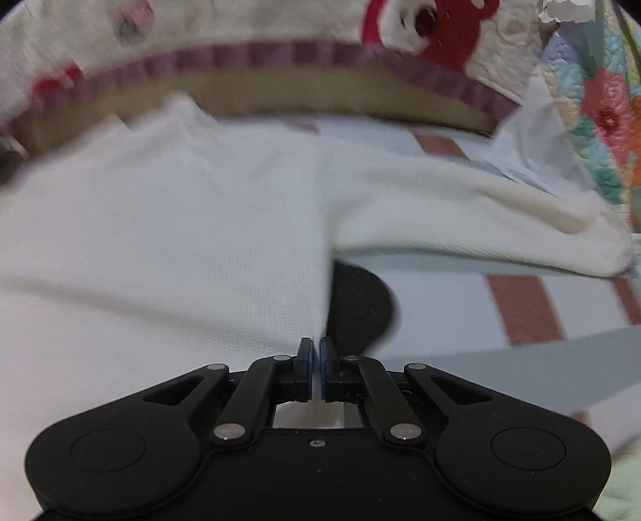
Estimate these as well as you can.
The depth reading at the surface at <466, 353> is 182 millimeters.
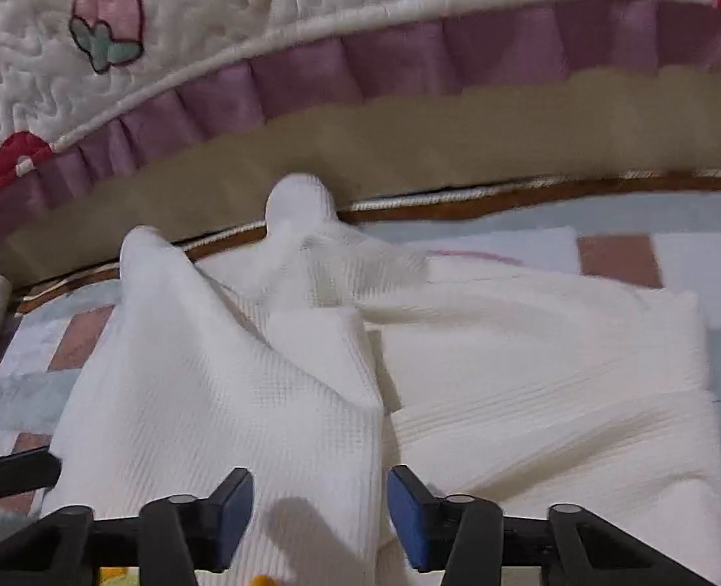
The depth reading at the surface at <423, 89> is 259 millimeters.
